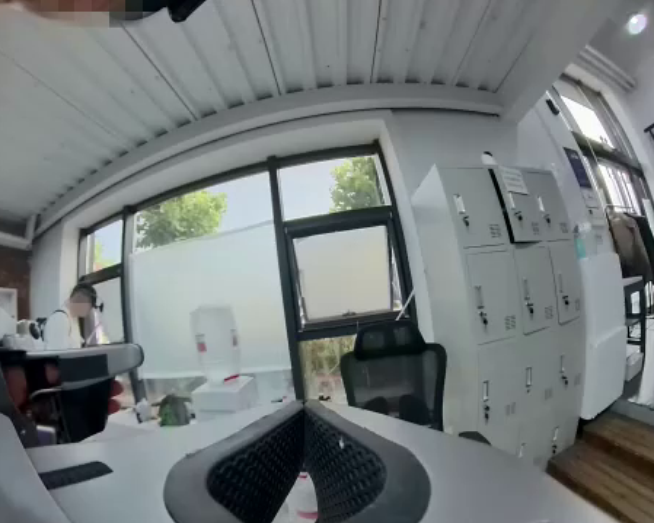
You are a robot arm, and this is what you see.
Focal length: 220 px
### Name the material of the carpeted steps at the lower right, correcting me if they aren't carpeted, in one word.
Wood

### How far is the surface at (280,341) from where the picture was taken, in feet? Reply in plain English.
That's 5.2 feet.

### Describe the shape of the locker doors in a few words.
Upright rectangles

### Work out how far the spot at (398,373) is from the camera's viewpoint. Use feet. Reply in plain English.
Its depth is about 3.1 feet.

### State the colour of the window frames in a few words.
Black or dark grey

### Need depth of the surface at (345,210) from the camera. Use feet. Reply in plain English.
The surface at (345,210) sits about 5.8 feet away.

